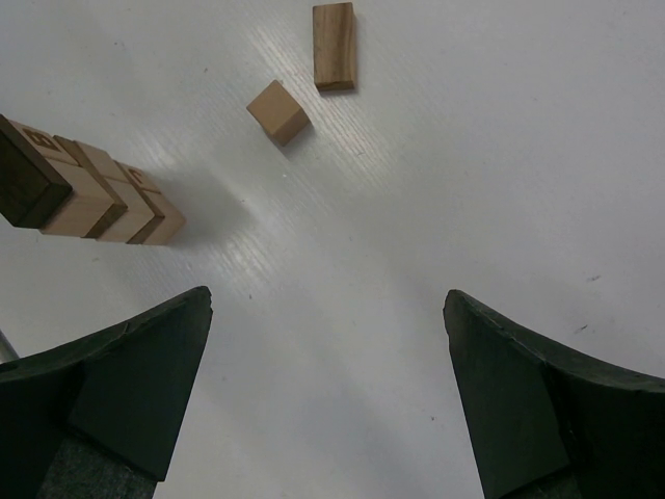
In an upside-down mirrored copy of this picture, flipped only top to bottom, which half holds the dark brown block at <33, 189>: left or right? left
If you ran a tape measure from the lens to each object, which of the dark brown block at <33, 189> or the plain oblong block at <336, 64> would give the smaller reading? the dark brown block
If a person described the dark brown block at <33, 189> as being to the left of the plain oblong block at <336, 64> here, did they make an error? no
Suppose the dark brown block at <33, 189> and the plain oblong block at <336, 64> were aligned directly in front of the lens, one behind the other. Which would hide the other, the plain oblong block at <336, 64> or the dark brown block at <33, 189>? the dark brown block
